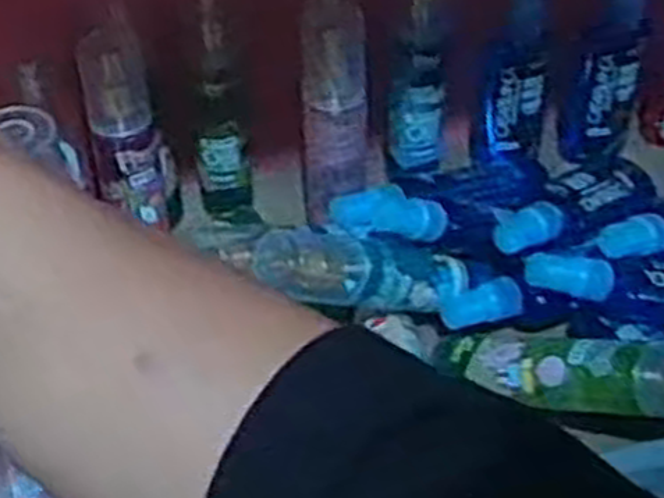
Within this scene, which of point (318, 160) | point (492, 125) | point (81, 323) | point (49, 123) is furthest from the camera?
point (492, 125)

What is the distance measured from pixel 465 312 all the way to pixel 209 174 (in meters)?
0.186

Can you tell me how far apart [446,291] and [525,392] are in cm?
7.6

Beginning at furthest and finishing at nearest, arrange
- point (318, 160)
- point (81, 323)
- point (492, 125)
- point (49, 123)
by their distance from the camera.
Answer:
point (492, 125) → point (318, 160) → point (49, 123) → point (81, 323)

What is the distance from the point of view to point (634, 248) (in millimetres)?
606

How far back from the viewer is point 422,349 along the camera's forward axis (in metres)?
0.617

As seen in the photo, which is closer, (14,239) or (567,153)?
(14,239)

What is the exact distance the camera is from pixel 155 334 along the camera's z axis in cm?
25.6

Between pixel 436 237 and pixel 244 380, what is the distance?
0.357 metres

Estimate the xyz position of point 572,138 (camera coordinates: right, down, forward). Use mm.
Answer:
(159, -73, 746)

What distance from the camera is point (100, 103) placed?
590 millimetres

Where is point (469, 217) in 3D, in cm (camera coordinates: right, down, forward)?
(7.6, -1.7, 61.9)

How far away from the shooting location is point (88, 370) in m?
0.253

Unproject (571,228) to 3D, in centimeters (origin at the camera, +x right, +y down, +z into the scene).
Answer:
(13.4, -1.1, 63.2)

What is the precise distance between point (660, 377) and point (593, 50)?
0.252 metres

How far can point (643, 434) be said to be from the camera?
561 mm

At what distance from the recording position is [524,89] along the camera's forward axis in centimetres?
69.0

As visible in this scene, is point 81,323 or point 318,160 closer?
point 81,323

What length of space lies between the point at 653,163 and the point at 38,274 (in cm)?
60.5

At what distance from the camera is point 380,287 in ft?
1.868

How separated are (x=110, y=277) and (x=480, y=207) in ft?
1.304

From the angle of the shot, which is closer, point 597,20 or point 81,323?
point 81,323

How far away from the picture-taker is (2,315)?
0.829 feet
